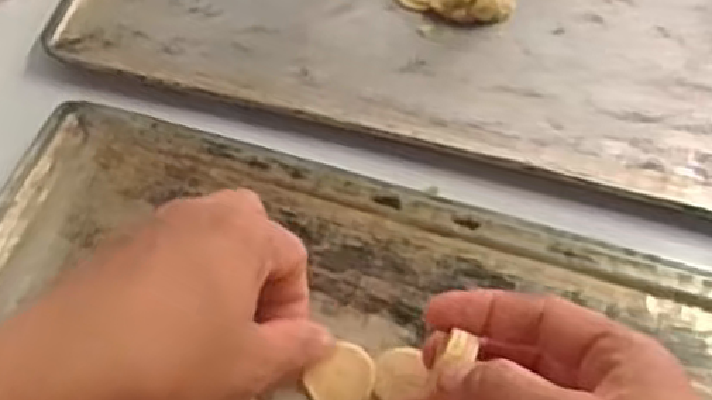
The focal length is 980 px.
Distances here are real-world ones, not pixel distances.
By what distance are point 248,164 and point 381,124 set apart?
7.4 centimetres

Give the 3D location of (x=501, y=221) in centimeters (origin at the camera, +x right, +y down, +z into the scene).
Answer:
(6.8, 1.0, 48.6)

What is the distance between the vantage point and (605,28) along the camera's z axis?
59.2 centimetres

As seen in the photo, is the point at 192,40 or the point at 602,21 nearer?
the point at 192,40

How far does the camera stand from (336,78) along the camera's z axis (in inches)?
21.01

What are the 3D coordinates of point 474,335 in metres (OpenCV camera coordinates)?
(0.045, 0.052, 0.395)

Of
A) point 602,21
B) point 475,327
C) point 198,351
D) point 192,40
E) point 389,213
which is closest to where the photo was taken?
point 198,351

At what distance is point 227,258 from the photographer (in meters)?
0.353

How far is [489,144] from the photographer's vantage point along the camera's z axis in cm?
51.5

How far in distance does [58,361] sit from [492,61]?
32.9 cm

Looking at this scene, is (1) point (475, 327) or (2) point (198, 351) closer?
(2) point (198, 351)

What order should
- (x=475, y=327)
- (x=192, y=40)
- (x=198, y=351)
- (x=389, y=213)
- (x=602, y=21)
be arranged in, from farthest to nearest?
(x=602, y=21)
(x=192, y=40)
(x=389, y=213)
(x=475, y=327)
(x=198, y=351)

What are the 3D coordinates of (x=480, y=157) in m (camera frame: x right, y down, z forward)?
(0.062, -0.022, 0.514)

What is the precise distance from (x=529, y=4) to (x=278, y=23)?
0.505 feet

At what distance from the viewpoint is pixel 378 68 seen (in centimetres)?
54.5

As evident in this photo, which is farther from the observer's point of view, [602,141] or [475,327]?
[602,141]

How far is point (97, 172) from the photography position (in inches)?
18.87

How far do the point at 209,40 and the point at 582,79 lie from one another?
20.8cm

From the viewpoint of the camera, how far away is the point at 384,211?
19.12 inches

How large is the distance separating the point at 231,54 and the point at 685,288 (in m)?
0.255

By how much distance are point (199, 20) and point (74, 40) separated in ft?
0.241

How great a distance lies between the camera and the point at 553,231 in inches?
19.16

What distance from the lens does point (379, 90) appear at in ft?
1.744
